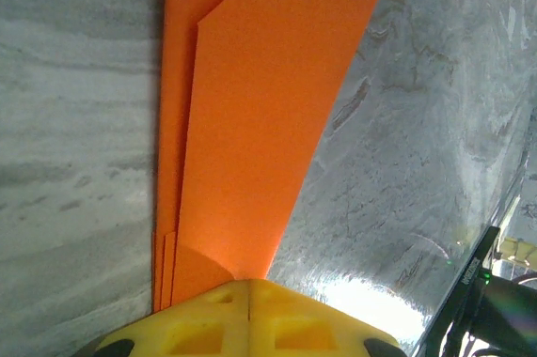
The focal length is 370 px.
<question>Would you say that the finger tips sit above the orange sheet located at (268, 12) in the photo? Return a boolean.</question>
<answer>False.</answer>
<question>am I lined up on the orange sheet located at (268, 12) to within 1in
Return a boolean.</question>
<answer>False</answer>
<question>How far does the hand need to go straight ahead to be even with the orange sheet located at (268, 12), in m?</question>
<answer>Around 0.013m.</answer>
